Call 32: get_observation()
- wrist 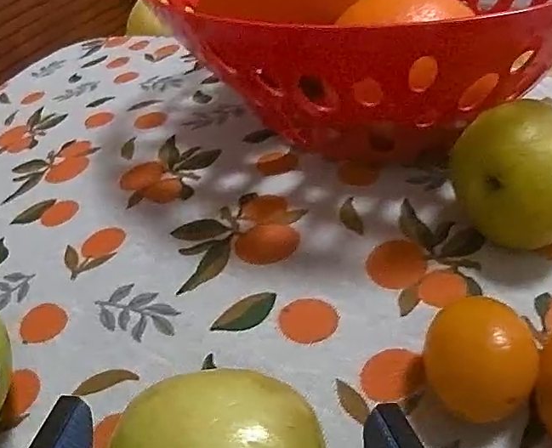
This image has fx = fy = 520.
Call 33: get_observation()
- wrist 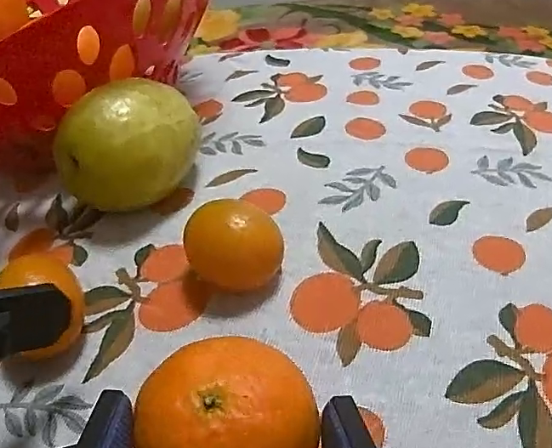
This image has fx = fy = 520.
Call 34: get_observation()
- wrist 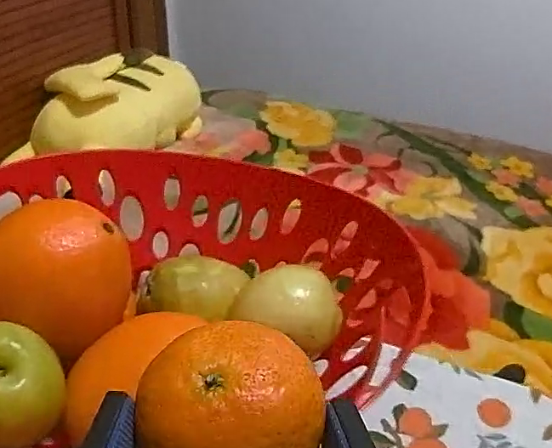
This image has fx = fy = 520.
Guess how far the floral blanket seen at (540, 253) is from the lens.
89 cm
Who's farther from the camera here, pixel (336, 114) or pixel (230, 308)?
Pixel (336, 114)
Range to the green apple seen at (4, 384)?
16 cm
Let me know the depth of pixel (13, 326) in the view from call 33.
13 cm
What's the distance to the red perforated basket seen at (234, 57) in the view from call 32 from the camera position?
20 cm
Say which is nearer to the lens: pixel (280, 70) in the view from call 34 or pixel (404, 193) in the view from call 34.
Pixel (404, 193) in the view from call 34
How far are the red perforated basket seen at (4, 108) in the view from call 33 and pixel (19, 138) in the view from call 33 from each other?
3 cm
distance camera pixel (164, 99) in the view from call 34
107 cm
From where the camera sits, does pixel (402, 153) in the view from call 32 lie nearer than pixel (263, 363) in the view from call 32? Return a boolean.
False
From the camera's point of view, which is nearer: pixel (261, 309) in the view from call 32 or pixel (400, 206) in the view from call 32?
Pixel (261, 309) in the view from call 32
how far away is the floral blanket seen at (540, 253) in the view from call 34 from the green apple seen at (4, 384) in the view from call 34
94 cm
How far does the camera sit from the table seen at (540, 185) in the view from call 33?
22 cm
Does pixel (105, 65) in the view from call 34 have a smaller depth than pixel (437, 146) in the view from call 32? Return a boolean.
False
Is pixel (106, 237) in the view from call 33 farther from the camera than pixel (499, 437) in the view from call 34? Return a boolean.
False
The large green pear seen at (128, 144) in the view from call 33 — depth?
20 cm
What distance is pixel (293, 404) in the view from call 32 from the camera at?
12 cm
